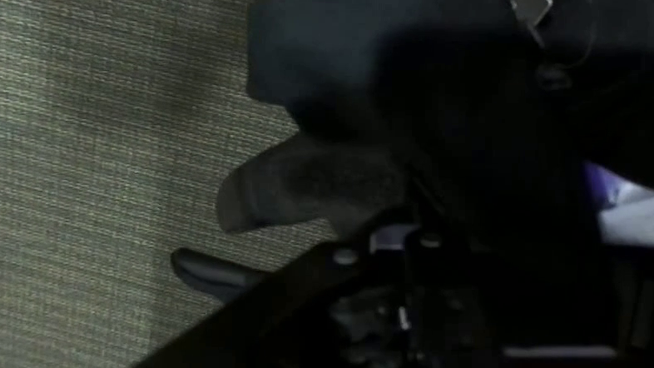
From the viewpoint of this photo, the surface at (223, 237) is 1120 mm away.
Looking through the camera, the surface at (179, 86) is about 1023 mm away.
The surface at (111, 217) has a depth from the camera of 1142 mm.
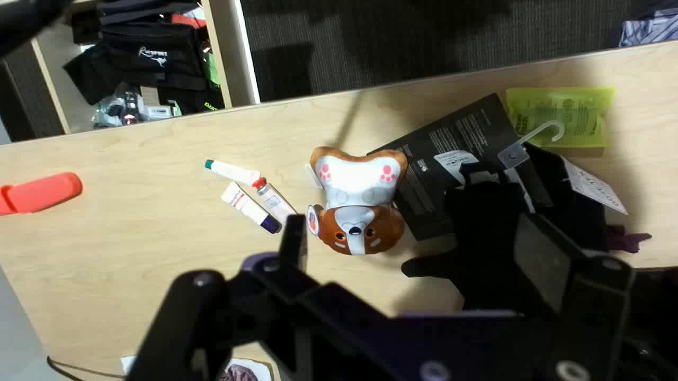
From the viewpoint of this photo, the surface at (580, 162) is 411 mm away.
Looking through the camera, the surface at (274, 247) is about 530 mm away.
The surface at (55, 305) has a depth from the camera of 660 mm.
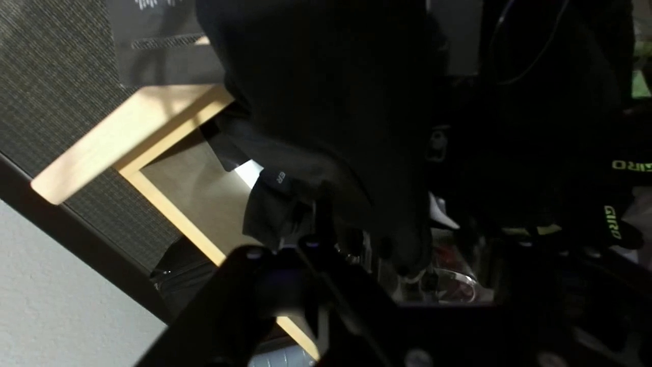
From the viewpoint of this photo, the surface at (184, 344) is 80 mm away.
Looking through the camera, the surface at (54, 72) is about 884 mm away.
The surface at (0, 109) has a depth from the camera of 948 mm.
